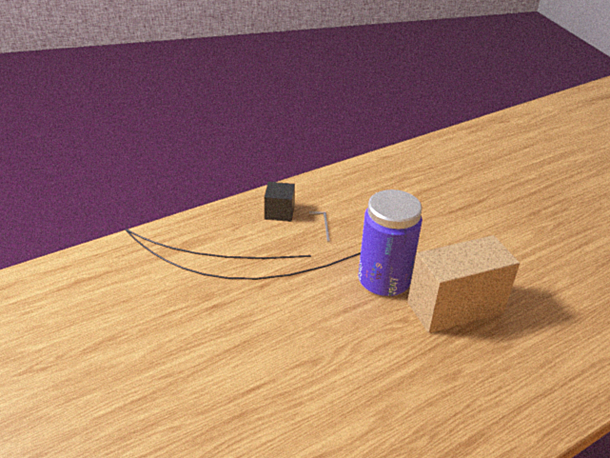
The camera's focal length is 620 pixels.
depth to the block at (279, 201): 93 cm
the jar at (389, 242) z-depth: 76 cm
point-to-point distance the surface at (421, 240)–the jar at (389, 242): 17 cm
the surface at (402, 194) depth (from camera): 79 cm
